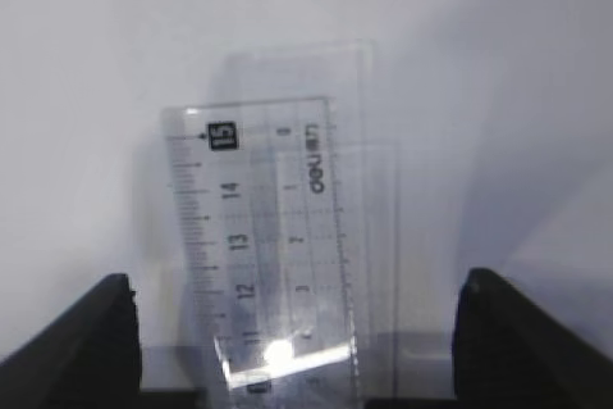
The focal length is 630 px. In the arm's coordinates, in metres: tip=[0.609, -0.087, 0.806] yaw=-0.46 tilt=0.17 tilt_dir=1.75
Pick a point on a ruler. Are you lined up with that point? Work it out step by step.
Ruler: at (270, 259)
Where the gripper would land: (291, 289)
Error right in the image ~ -0.004 m
Error up in the image ~ 0.008 m
Image right, in the arm's axes = (cos(yaw), sin(yaw)) = (cos(-0.46), sin(-0.46)) = (0.896, -0.444)
Image up, in the arm's axes = (-sin(yaw), cos(yaw)) = (0.444, 0.896)
Move = error right * image right + error up * image up = -0.004 * (0.896, -0.444) + 0.008 * (0.444, 0.896) = (0.000, 0.009) m
Goal = tip + move = (0.609, -0.087) + (0.000, 0.009) = (0.609, -0.078) m
Length of the move = sqrt(0.000**2 + 0.009**2) = 0.009 m
Lined up (within 0.02 m)? 0.009 < 0.02, so yes
